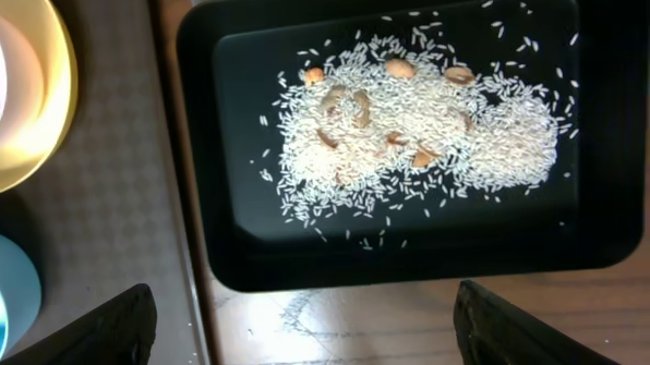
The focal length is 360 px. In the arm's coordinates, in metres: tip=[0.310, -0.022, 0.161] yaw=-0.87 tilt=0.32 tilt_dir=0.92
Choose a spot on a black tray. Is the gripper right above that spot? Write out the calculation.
Black tray: at (243, 35)
Spot straight below the gripper: (314, 205)
Gap right in the picture ≈ -0.051 m
Gap up in the picture ≈ 0.121 m
Picture right, in the arm's axes = (cos(yaw), sin(yaw)) = (cos(-0.87), sin(-0.87)) = (0.645, -0.764)
Picture up, in the arm's axes = (-sin(yaw), cos(yaw)) = (0.764, 0.645)
Move = gap right × picture right + gap up × picture up = -0.051 × (0.645, -0.764) + 0.121 × (0.764, 0.645) = (0.060, 0.117) m
Target = tip + move = (0.310, -0.022) + (0.060, 0.117) = (0.370, 0.095) m
Distance to move = √(0.060² + 0.117²) = 0.131 m
Lined up (within 0.02 m)? 0.131 ≥ 0.02, so no
